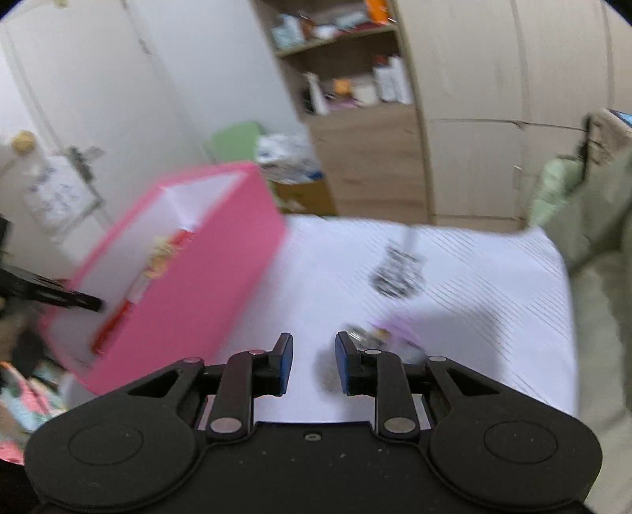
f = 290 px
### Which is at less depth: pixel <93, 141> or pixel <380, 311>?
Pixel <380, 311>

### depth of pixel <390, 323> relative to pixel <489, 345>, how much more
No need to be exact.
5cm

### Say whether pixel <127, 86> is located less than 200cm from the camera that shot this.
Yes

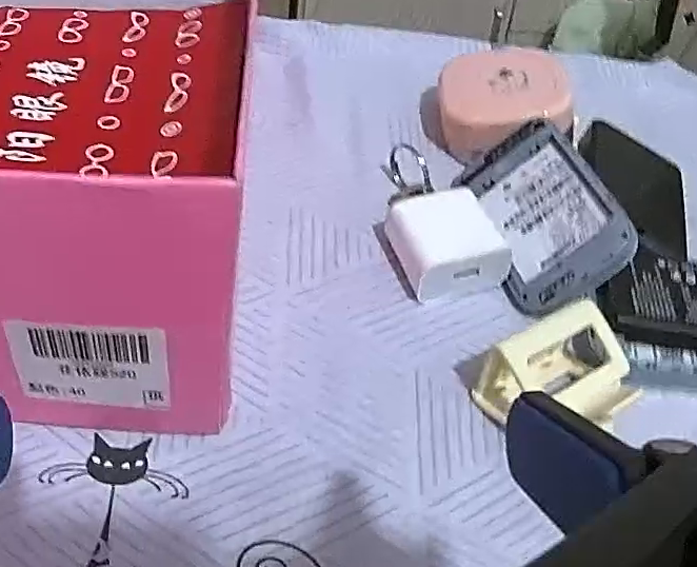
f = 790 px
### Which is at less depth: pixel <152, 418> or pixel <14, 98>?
Pixel <152, 418>

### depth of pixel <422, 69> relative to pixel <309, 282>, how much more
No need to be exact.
14cm

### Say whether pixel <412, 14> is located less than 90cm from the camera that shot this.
No

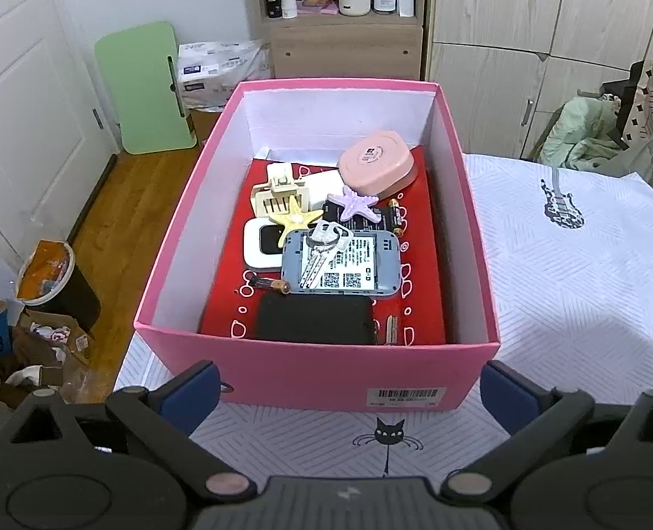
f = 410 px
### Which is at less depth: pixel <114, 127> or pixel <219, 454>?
Pixel <219, 454>

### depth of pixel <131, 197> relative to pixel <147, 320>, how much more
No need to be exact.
127cm

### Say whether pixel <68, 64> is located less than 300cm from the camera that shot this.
Yes

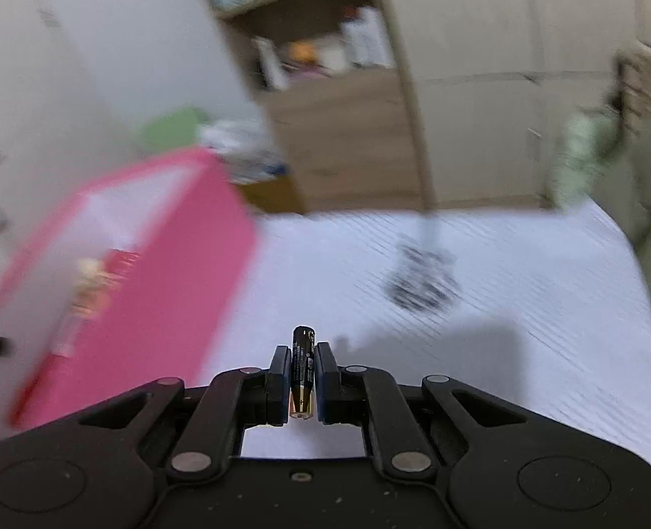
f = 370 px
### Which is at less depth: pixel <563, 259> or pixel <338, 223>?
Pixel <563, 259>

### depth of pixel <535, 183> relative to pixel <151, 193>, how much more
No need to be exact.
70cm

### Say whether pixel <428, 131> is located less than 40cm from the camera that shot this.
No

